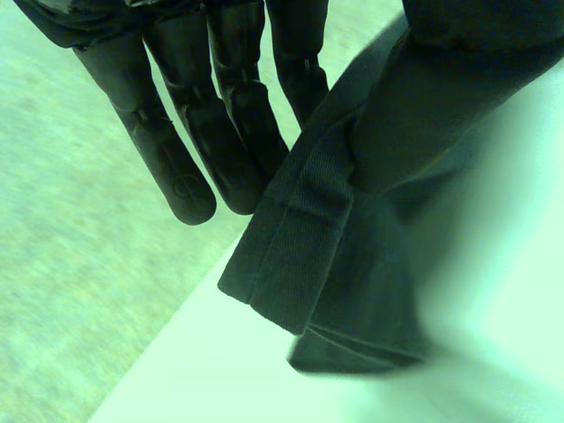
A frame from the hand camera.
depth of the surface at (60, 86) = 55.4 cm
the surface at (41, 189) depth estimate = 54.4 cm
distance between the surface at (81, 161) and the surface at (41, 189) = 7.5 cm
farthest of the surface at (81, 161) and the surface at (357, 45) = the surface at (357, 45)
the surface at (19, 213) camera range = 53.2 cm
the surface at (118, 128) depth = 59.0 cm
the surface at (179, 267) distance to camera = 63.3 cm
